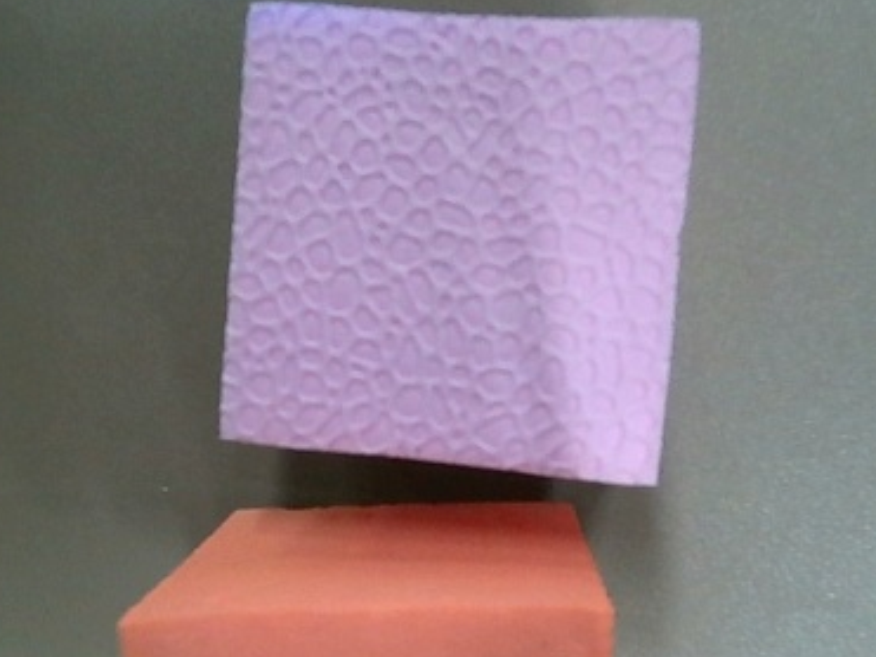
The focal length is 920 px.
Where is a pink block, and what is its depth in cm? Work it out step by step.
Position in the image: (463, 183)
Edge pixels: (443, 461), (474, 18)
Apparent size = √((474 − 443)² + (461 − 18)²) = 444 px
Real size ≈ 5.8 cm
Depth = focal length × real size ÷ apparent size = 920 × 5.8 ÷ 444 = 12.0 cm
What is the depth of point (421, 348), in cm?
12.2
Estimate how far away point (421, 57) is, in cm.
11.9
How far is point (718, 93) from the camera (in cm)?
17.4
